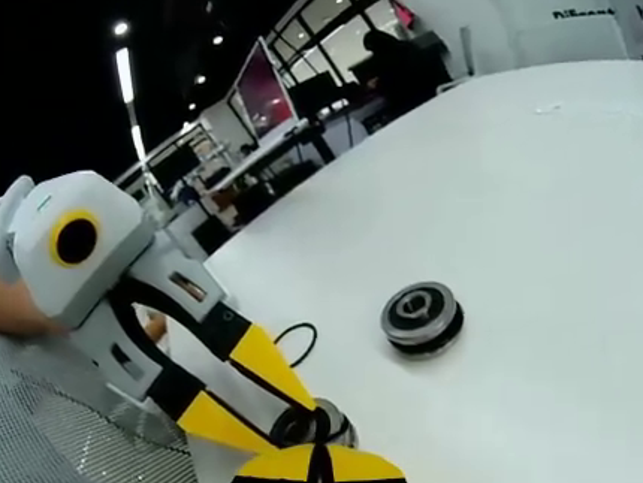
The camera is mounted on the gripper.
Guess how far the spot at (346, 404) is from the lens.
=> 147 millimeters
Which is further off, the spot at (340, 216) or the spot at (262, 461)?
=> the spot at (340, 216)
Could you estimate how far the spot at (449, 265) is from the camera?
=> 200 millimeters
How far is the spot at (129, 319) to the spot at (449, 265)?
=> 202 millimeters
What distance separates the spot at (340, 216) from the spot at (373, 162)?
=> 194 millimeters
